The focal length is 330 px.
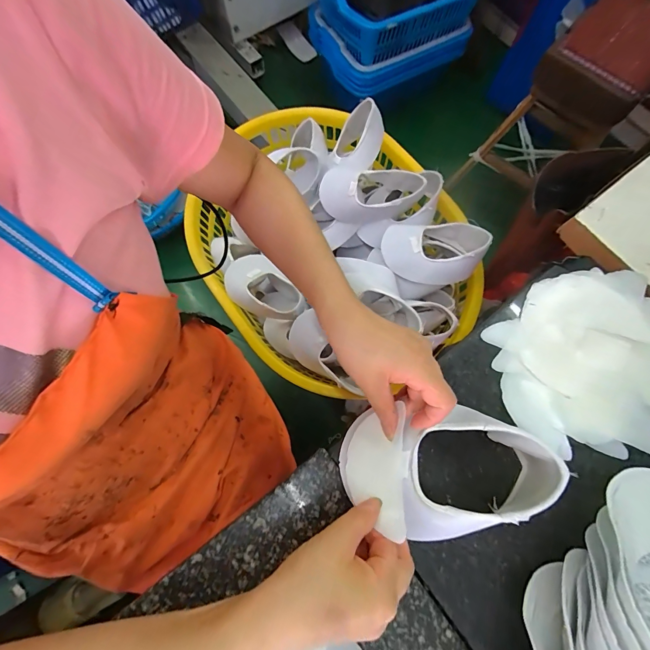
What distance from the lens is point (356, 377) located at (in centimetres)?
28.2

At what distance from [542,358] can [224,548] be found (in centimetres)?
35.3

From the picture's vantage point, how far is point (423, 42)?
121.2 cm

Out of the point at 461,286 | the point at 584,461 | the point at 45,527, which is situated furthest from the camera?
the point at 461,286

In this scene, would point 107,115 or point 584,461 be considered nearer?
point 107,115

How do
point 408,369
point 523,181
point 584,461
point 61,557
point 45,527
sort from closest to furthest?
point 408,369, point 584,461, point 45,527, point 61,557, point 523,181

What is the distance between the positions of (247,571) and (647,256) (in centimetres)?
54.4

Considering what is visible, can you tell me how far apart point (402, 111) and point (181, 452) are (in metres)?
1.399

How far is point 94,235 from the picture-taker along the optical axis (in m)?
0.202

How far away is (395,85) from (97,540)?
1.516 metres

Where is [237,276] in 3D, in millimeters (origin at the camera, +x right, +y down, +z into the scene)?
(-169, -94, 638)

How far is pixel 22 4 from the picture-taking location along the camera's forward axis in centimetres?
14.9

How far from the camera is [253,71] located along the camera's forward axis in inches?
53.11

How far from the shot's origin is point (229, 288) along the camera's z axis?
62.9 centimetres

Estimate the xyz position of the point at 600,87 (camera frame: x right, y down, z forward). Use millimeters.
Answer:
(624, -537, 750)

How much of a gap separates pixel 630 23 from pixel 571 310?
35.58 inches

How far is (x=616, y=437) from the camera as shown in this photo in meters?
0.313

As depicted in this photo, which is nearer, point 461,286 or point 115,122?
point 115,122

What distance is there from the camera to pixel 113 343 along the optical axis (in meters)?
0.224

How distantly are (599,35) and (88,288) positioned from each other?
1162 mm

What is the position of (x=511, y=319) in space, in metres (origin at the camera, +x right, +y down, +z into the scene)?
(0.200, -0.005, 0.356)

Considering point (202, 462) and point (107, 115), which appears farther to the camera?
point (202, 462)

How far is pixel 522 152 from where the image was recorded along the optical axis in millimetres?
1111
